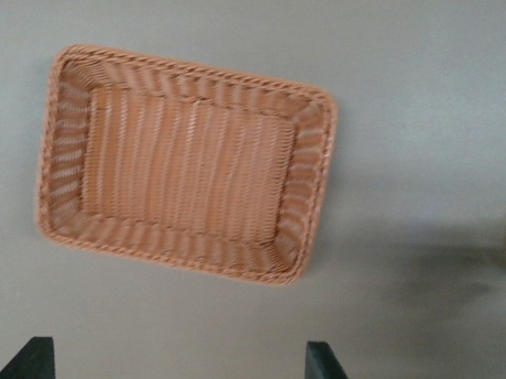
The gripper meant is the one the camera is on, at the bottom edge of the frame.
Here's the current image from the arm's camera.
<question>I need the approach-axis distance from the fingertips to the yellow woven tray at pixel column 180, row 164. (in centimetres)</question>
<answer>~41.7 centimetres</answer>
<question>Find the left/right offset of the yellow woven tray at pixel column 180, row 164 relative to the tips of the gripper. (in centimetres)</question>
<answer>2.7 centimetres left</answer>
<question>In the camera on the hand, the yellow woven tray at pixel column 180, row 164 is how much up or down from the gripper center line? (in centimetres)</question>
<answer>7.7 centimetres up</answer>
